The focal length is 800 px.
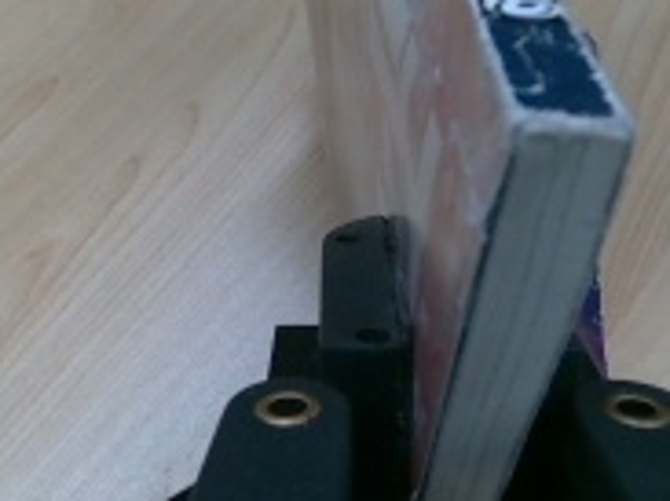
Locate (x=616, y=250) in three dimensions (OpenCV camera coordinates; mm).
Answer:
(97, 0, 274)

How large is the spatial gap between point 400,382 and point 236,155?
0.232 meters

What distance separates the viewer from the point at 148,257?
281mm

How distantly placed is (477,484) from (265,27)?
0.953 feet

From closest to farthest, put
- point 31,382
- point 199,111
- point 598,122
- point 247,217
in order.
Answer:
1. point 598,122
2. point 31,382
3. point 247,217
4. point 199,111

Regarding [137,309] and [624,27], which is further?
[624,27]

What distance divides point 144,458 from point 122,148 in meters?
0.123

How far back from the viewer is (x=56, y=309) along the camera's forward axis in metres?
0.272

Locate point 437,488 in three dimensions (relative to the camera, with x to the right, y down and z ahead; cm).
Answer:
(1.0, 2.3, 7.7)

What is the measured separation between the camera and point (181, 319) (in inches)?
10.54

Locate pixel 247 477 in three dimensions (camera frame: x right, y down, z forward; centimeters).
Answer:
(-0.7, 1.8, 6.4)

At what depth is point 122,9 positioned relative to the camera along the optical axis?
1.140ft

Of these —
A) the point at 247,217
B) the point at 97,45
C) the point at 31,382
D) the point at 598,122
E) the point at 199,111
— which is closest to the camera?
the point at 598,122

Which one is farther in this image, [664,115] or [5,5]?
[5,5]

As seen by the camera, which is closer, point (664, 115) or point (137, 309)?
point (137, 309)

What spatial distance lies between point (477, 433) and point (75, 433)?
8.05 inches

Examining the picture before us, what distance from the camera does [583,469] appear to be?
0.233 feet

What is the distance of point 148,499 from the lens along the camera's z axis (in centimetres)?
23.7

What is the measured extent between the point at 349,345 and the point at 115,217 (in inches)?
8.91

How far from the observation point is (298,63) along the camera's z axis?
327 millimetres

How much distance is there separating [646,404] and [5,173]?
279 millimetres

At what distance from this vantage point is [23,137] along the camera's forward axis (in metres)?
0.311

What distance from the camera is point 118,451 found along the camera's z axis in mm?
245
